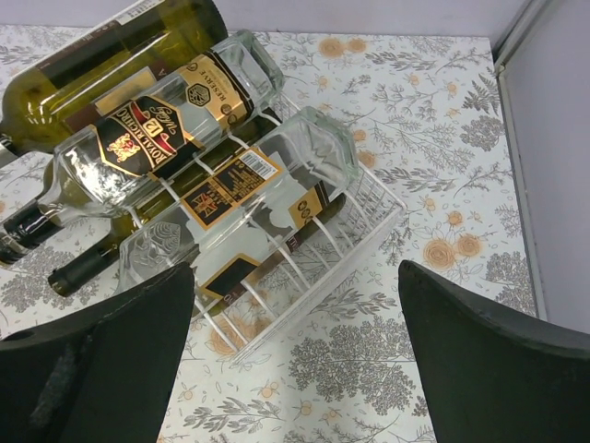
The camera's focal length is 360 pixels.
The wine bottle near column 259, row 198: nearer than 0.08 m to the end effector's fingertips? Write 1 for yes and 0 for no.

0

